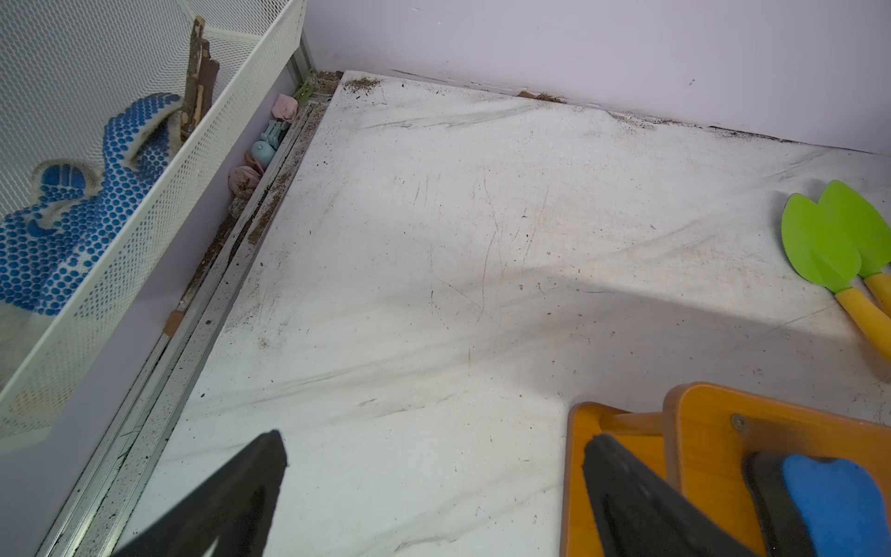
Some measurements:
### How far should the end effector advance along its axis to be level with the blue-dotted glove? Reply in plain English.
Measured along the approach axis, the fingertips are short of the blue-dotted glove by 14 cm.

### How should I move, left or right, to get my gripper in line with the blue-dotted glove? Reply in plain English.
With the gripper as reference, the blue-dotted glove sits to the left.

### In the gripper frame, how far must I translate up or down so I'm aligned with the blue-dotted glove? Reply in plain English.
In the tool frame, the up-or-down offset from the tool line to the blue-dotted glove is 3 cm up.

